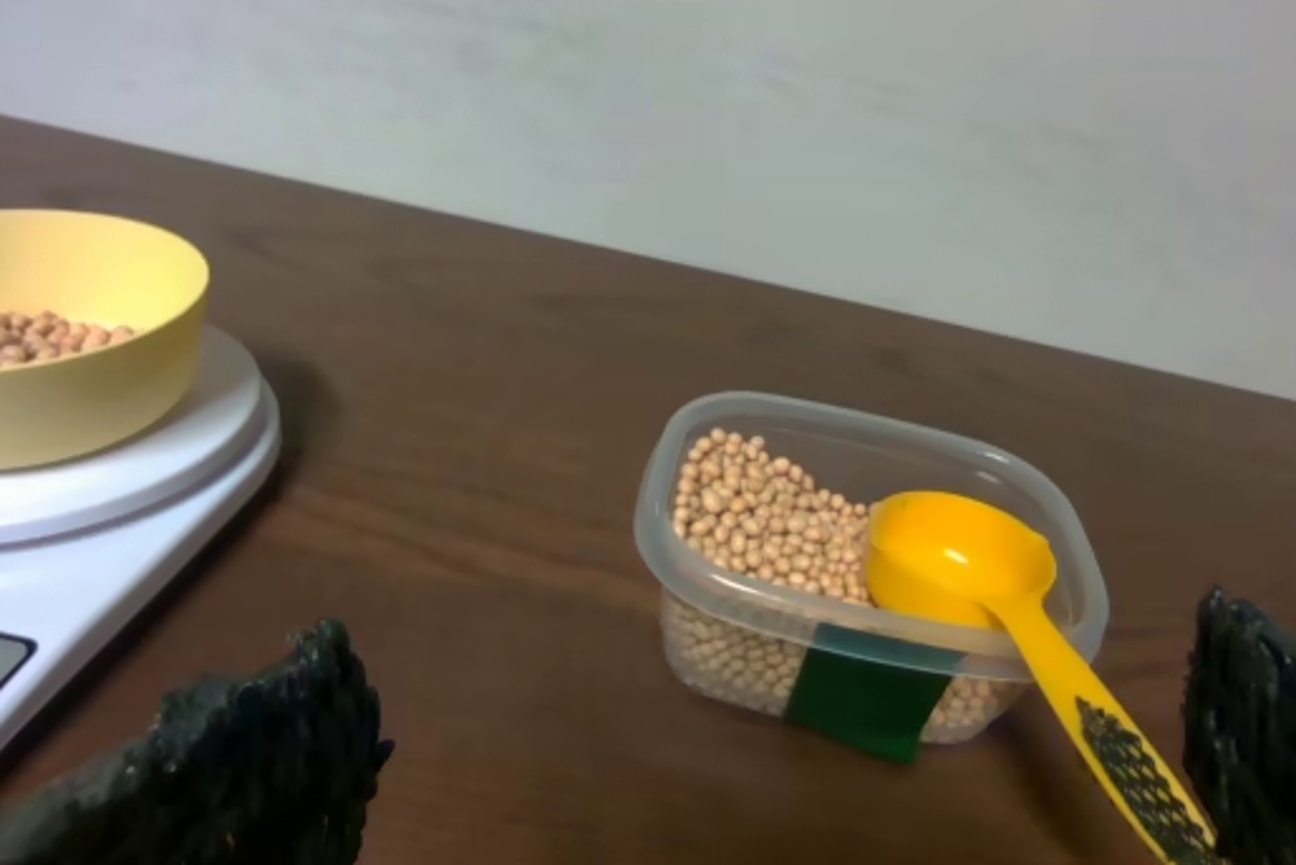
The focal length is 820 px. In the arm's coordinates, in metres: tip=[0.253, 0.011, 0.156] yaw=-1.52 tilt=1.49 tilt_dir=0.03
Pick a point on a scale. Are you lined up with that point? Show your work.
Scale: at (86, 528)
Spot straight below the gripper: below the picture
Error right in the picture ~ -0.200 m
Error up in the picture ~ 0.145 m
Picture right, in the arm's axes = (cos(yaw), sin(yaw)) = (cos(-1.52), sin(-1.52)) = (0.051, -0.999)
Picture up, in the arm's axes = (-sin(yaw), cos(yaw)) = (0.999, 0.051)
Move = error right * picture right + error up * picture up = -0.200 * (0.051, -0.999) + 0.145 * (0.999, 0.051) = (0.135, 0.207) m
Goal = tip + move = (0.253, 0.011) + (0.135, 0.207) = (0.388, 0.218) m
Length of the move = sqrt(0.135**2 + 0.207**2) = 0.247 m
Lined up (within 0.02 m)? 0.247 >= 0.02, so no
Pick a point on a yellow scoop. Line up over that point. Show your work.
Yellow scoop: at (959, 563)
Spot straight below the gripper: below the picture
Error right in the picture ~ 0.090 m
Error up in the picture ~ 0.158 m
Picture right, in the arm's axes = (cos(yaw), sin(yaw)) = (cos(-1.52), sin(-1.52)) = (0.051, -0.999)
Picture up, in the arm's axes = (-sin(yaw), cos(yaw)) = (0.999, 0.051)
Move = error right * picture right + error up * picture up = 0.090 * (0.051, -0.999) + 0.158 * (0.999, 0.051) = (0.162, -0.082) m
Goal = tip + move = (0.253, 0.011) + (0.162, -0.082) = (0.415, -0.071) m
Length of the move = sqrt(0.162**2 + (-0.082)**2) = 0.182 m
Lined up already (within 0.02 m)? 0.182 >= 0.02, so no
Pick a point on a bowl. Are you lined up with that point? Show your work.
Bowl: at (107, 271)
Spot straight below the gripper: below the picture
Error right in the picture ~ -0.244 m
Error up in the picture ~ 0.234 m
Picture right, in the arm's axes = (cos(yaw), sin(yaw)) = (cos(-1.52), sin(-1.52)) = (0.051, -0.999)
Picture up, in the arm's axes = (-sin(yaw), cos(yaw)) = (0.999, 0.051)
Move = error right * picture right + error up * picture up = -0.244 * (0.051, -0.999) + 0.234 * (0.999, 0.051) = (0.221, 0.256) m
Goal = tip + move = (0.253, 0.011) + (0.221, 0.256) = (0.474, 0.267) m
Length of the move = sqrt(0.221**2 + 0.256**2) = 0.338 m
Lined up (within 0.02 m)? 0.338 >= 0.02, so no
